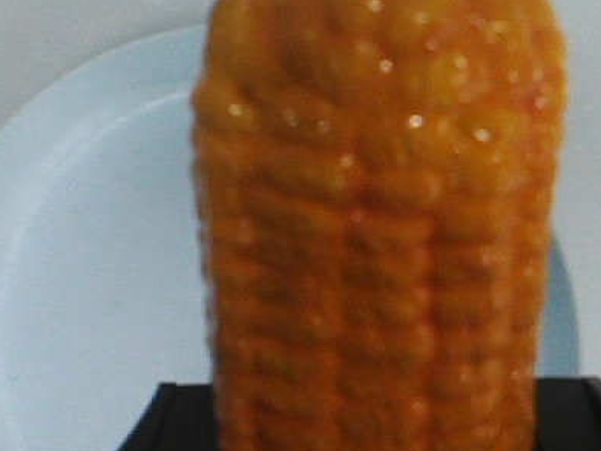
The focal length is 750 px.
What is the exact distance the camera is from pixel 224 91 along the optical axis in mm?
78

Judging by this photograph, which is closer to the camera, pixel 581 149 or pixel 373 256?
pixel 373 256

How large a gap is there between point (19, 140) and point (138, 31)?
0.152 ft

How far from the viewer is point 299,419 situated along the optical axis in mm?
82

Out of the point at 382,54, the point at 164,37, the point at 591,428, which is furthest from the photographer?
the point at 164,37

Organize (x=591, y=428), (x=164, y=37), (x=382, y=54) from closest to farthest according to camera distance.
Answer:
(x=382, y=54) < (x=591, y=428) < (x=164, y=37)

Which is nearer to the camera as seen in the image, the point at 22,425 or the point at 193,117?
the point at 193,117

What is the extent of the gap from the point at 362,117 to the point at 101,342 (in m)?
0.173

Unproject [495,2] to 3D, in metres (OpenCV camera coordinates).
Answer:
(0.020, -0.023, 0.076)

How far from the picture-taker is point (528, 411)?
90 mm

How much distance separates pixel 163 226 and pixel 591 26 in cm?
14.2

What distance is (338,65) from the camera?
7.3 cm

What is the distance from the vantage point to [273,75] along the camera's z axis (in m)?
0.076

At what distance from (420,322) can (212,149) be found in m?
0.028

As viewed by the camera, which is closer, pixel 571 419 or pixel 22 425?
pixel 571 419

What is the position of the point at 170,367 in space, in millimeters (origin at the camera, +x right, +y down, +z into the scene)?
(-38, 42, 226)

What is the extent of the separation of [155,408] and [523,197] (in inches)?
2.23

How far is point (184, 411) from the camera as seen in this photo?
0.337ft

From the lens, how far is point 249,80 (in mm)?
77

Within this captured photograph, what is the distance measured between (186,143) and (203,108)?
0.491ft

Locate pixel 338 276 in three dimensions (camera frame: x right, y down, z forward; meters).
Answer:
(0.004, 0.005, 0.078)

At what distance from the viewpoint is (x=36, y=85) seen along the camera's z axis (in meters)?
0.231

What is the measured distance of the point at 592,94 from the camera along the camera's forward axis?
223 millimetres
